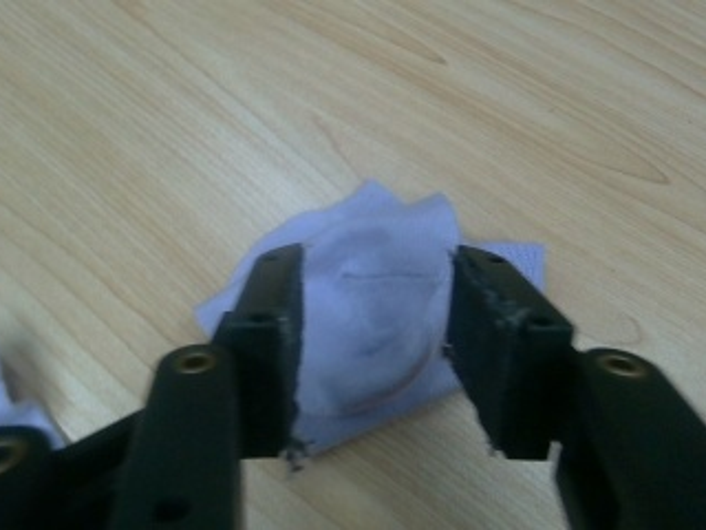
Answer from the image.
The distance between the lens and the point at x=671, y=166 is 7.5 inches.
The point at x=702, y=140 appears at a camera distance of 7.7 inches.
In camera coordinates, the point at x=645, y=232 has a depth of 7.0 inches.
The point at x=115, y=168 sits 6.9 inches from the camera.
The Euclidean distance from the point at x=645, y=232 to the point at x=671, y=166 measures 1.3 inches.
